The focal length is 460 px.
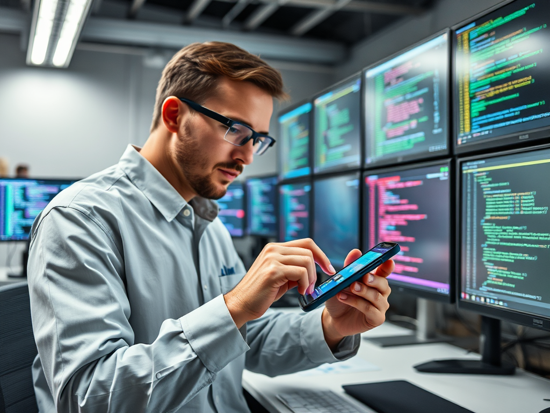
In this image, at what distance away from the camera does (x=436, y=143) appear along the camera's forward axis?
1.23 metres

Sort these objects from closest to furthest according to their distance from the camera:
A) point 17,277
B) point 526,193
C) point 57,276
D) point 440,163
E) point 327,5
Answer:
point 57,276
point 526,193
point 440,163
point 17,277
point 327,5

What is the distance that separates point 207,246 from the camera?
114cm

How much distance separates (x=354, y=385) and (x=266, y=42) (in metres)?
3.38

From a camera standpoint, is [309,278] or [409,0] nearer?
[309,278]

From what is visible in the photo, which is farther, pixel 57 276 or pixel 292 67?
pixel 292 67

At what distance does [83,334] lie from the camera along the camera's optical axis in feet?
2.40

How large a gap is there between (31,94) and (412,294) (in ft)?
12.1

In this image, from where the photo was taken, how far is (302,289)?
770 millimetres

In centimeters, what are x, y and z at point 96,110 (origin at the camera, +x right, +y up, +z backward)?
(-154, 83, -401)

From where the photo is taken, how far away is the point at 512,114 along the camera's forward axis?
1.00 m

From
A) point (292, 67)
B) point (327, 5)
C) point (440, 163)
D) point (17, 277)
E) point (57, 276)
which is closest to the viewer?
point (57, 276)

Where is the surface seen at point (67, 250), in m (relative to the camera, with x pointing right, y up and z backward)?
(-0.35, -0.07, -0.78)

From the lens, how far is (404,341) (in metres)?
1.47

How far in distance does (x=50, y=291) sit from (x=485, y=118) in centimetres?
97

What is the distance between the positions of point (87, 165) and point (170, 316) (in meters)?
3.38

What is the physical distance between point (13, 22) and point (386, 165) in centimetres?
331

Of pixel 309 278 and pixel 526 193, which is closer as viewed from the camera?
pixel 309 278

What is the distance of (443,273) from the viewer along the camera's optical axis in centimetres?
119

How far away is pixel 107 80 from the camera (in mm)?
4043

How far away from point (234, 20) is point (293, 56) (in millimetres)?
689

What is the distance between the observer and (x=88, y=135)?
156 inches

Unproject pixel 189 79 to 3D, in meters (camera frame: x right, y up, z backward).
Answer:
(-0.19, 0.28, -1.04)
